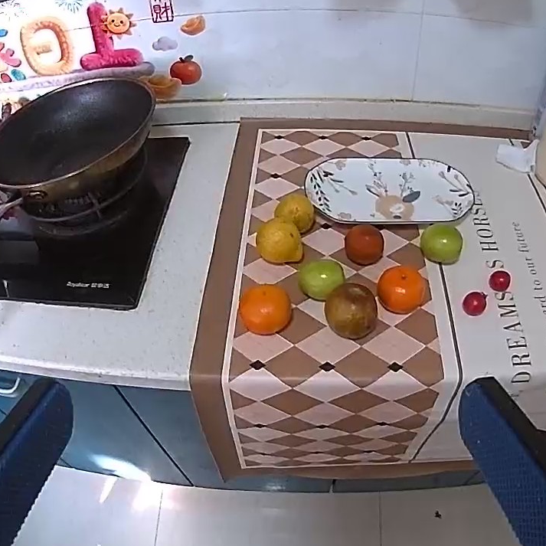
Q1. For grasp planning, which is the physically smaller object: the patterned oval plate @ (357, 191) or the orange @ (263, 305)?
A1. The orange.

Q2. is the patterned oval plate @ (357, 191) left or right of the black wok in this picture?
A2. Right.

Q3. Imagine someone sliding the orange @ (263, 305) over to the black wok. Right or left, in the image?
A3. Left.

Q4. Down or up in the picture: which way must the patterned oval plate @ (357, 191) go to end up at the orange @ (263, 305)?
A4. Down.

